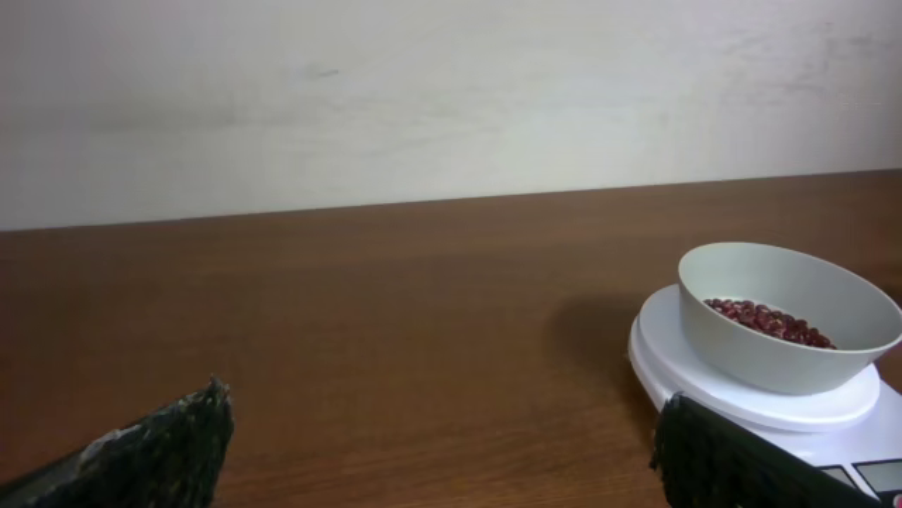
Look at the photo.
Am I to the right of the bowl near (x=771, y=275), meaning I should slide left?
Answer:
No
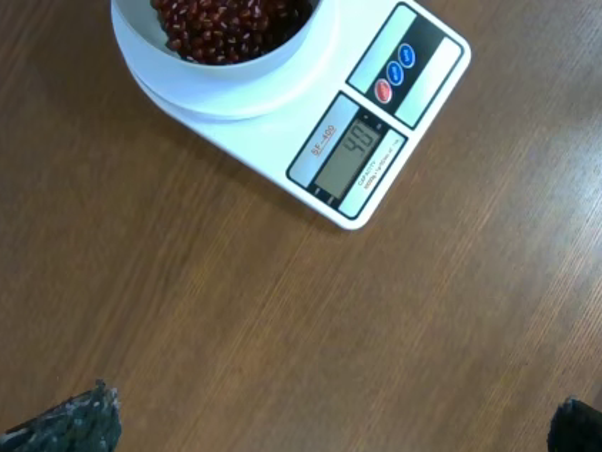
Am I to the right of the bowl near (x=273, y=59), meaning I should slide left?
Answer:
Yes
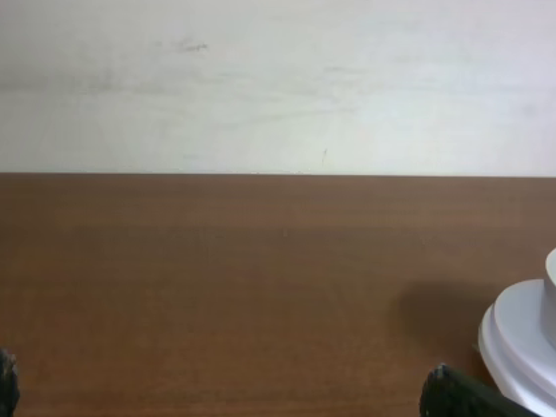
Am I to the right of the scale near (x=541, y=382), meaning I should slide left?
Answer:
No
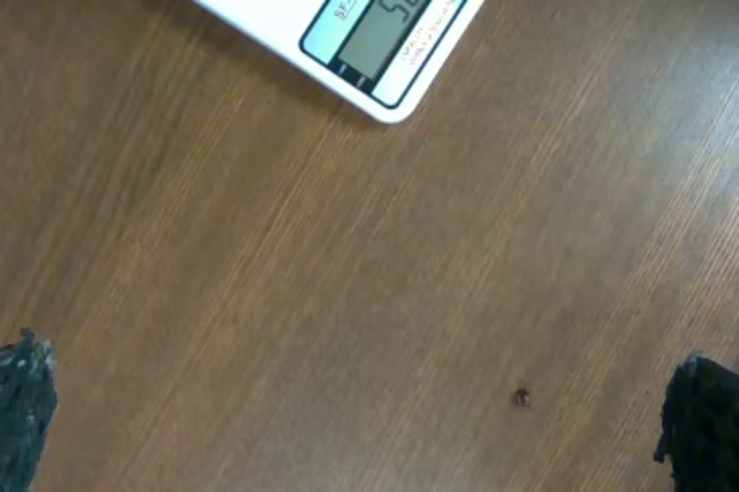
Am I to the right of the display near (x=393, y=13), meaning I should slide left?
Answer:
No
